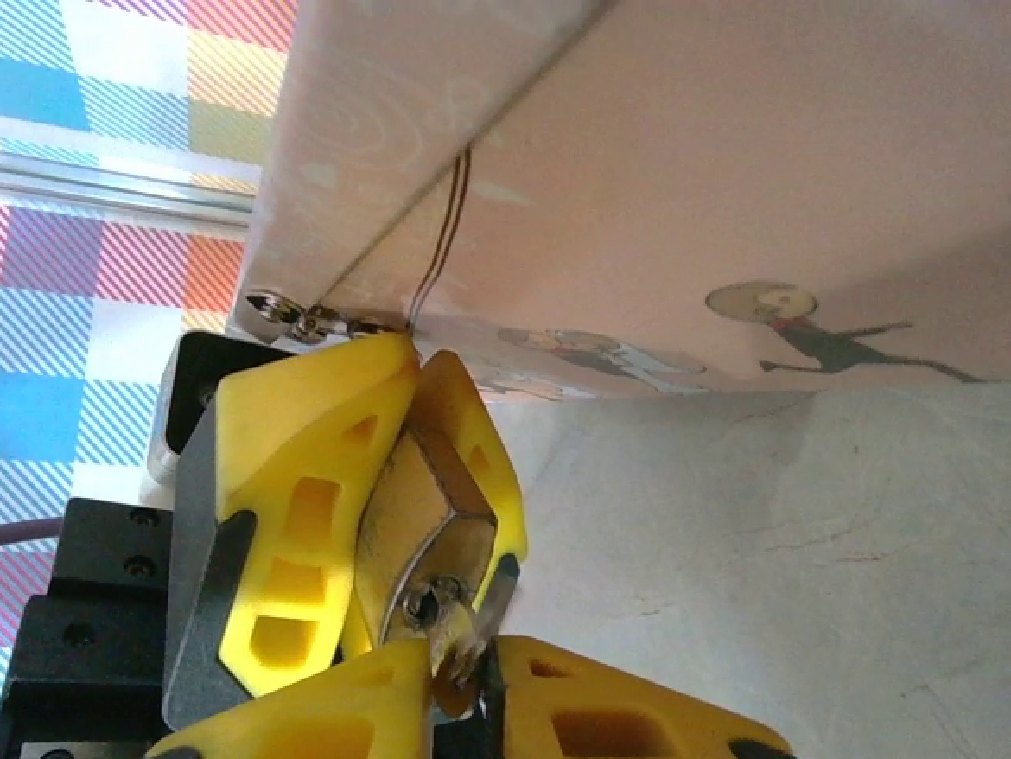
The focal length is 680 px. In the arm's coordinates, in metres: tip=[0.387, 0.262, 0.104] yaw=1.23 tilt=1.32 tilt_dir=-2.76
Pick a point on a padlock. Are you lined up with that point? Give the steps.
Padlock: at (420, 510)
Spot straight below the gripper: (923, 665)
Offset right in the picture ≈ 0.002 m
Offset up in the picture ≈ 0.022 m
Picture right, in the arm's axes = (cos(yaw), sin(yaw)) = (cos(1.23), sin(1.23)) = (0.334, 0.942)
Picture up, in the arm's axes = (-sin(yaw), cos(yaw)) = (-0.942, 0.334)
Move = offset right × picture right + offset up × picture up = 0.002 × (0.334, 0.942) + 0.022 × (-0.942, 0.334) = (-0.020, 0.009) m
Target = tip + move = (0.387, 0.262) + (-0.020, 0.009) = (0.367, 0.271) m
Distance to move = √((-0.020)² + 0.009²) = 0.022 m
Lined up (within 0.02 m)? 0.022 ≥ 0.02, so no
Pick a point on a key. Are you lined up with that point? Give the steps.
Key: at (462, 626)
Spot straight below the gripper: (923, 665)
Offset right in the picture ≈ 0.000 m
Offset up in the picture ≈ 0.006 m
Picture right, in the arm's axes = (cos(yaw), sin(yaw)) = (cos(1.23), sin(1.23)) = (0.334, 0.942)
Picture up, in the arm's axes = (-sin(yaw), cos(yaw)) = (-0.942, 0.334)
Move = offset right × picture right + offset up × picture up = 0.000 × (0.334, 0.942) + 0.006 × (-0.942, 0.334) = (-0.006, 0.002) m
Target = tip + move = (0.387, 0.262) + (-0.006, 0.002) = (0.381, 0.264) m
Distance to move = √((-0.006)² + 0.002²) = 0.006 m
Lined up (within 0.02 m)? 0.006 < 0.02, so yes
